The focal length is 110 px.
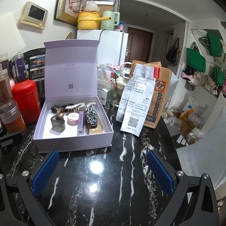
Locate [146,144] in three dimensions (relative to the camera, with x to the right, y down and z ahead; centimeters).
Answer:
(11.7, 10.7, 34.7)

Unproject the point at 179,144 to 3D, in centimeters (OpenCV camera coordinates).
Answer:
(92.0, 40.4, 121.7)

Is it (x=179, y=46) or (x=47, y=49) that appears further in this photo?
(x=179, y=46)

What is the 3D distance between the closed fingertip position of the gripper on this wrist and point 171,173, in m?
0.084

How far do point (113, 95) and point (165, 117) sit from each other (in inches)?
63.06

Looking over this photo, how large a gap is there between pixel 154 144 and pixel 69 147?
286 mm

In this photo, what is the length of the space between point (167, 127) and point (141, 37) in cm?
317.6

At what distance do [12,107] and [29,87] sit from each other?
88 mm

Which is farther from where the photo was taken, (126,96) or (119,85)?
(119,85)

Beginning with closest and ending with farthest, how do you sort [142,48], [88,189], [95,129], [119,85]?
[88,189] < [95,129] < [119,85] < [142,48]

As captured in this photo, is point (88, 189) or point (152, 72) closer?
point (88, 189)

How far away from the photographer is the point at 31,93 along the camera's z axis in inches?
11.14

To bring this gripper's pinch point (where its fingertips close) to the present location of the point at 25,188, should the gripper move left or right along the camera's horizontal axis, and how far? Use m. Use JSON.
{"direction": "left", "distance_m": 0.047}

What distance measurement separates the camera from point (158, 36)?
8.692 ft

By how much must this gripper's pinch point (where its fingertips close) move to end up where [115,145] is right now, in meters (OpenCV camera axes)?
(0.018, 0.058, 0.199)

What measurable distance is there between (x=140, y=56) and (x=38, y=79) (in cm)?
382.9

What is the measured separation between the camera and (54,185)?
0.600 ft

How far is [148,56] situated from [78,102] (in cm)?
380.6

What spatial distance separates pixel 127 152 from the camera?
30.8 centimetres

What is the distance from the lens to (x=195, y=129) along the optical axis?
1274mm

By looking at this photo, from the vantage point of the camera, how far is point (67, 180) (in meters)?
0.204

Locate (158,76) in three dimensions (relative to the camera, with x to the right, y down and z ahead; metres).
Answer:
(0.155, -0.124, 0.326)

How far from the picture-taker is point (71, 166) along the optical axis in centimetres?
23.9

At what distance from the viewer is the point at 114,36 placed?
2.815ft

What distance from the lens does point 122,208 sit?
0.169m

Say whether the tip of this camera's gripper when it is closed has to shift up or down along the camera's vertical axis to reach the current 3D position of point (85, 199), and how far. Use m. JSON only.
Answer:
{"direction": "down", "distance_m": 0.149}

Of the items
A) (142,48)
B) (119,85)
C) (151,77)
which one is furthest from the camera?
(142,48)
